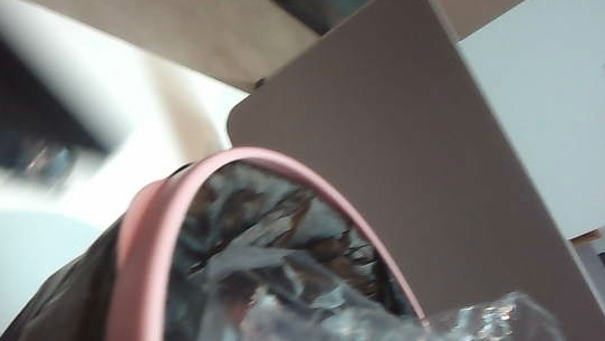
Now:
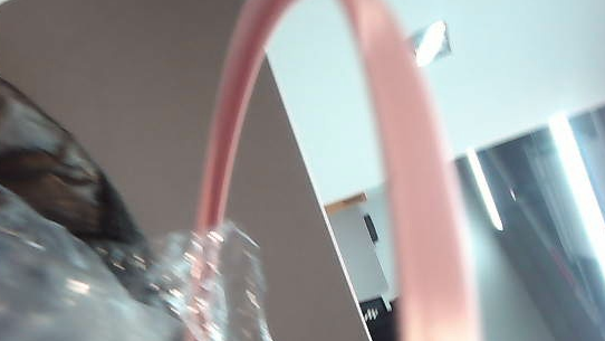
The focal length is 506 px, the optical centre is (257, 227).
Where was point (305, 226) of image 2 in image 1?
[558, 279]
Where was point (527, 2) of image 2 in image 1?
out of view
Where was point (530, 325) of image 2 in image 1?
out of view
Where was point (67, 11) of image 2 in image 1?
[293, 101]
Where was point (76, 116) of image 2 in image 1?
hidden
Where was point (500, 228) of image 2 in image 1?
out of view
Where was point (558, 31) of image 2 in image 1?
out of view
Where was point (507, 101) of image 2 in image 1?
out of view
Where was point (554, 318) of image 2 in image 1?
out of view
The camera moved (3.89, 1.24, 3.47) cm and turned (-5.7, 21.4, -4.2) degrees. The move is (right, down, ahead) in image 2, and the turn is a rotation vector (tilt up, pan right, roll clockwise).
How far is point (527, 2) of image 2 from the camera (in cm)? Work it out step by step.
Match in image 1: out of view, so can't triangulate
Depth by eye ≈ 184.5 cm
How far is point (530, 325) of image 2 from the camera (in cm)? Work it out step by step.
Match in image 1: out of view, so can't triangulate
Depth by eye ≈ 546.8 cm
